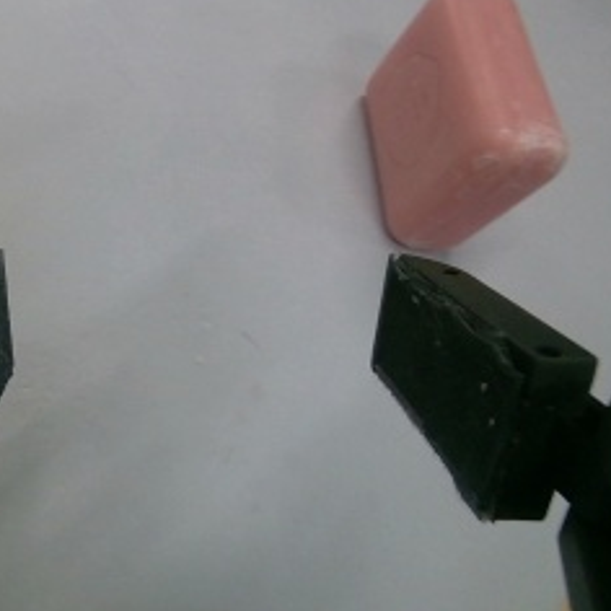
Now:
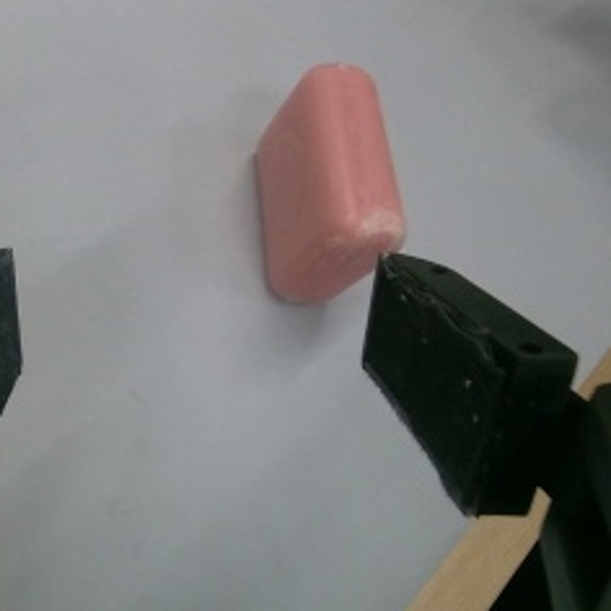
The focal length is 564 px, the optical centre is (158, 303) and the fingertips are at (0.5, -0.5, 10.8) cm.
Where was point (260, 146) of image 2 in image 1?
[370, 86]
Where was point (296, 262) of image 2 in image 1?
[427, 194]
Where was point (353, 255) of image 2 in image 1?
[506, 175]
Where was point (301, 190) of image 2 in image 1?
[434, 113]
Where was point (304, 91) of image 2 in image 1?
[433, 11]
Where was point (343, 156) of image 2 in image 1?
[489, 70]
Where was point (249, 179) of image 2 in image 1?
[358, 121]
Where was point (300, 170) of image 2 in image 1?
[431, 93]
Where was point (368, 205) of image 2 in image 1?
[524, 120]
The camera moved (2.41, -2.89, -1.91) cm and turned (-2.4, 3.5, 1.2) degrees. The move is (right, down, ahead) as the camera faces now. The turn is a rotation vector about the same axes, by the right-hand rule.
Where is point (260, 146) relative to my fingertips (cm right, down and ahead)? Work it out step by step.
In image 1: (370, 86)
Lens distortion: small
Corrected for the turn = (370, 86) rotated by (2.4, -3.5, -1.2) degrees = (330, 59)
Disparity in y = 59 - 146 = -87 px
Pixels from centre = 59 - 303 = -244 px
Depth = (focal length * move down - pixels from centre * move ahead) / disparity = (564 * (-2.89) - (-244) * (-1.91)) / (-87) = (-1629.96 - 466.04) / (-87) = -2096 / (-87) = 24.1 cm
Right of the camera = (x - centre x) * depth / focal length = (260 - 158) * 24.1 / 564 = 4.4 cm
Down from the camera = (y - centre y) * depth / focal length = (146 - 303) * 24.1 / 564 = -6.7 cm
From the fingertips = (right, down, depth) - fingertips = (4.4, -6.7, 24.1) - (0.5, -0.5, 10.8) = (3.9, -6.2, 13.3) cm
Between the fingers? no
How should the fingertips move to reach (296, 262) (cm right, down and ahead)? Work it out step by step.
In image 1: (427, 194)
Lens distortion: small
Corrected for the turn = (427, 194) rotated by (2.4, -3.5, -1.2) degrees = (386, 167)
Disparity in y = 167 - 262 = -95 px
Pixels from centre = 167 - 303 = -136 px
Depth = (focal length * move down - pixels from centre * move ahead) / disparity = (564 * (-2.89) - (-136) * (-1.91)) / (-95) = (-1629.96 - 259.76) / (-95) = -1889.72 / (-95) = 19.9 cm
Right of the camera = (x - centre x) * depth / focal length = (296 - 158) * 19.9 / 564 = 4.9 cm
Down from the camera = (y - centre y) * depth / focal length = (262 - 303) * 19.9 / 564 = -1.4 cm
From the fingertips = (right, down, depth) - fingertips = (4.9, -1.4, 19.9) - (0.5, -0.5, 10.8) = (4.4, -0.9, 9.1) cm
Between the fingers? no
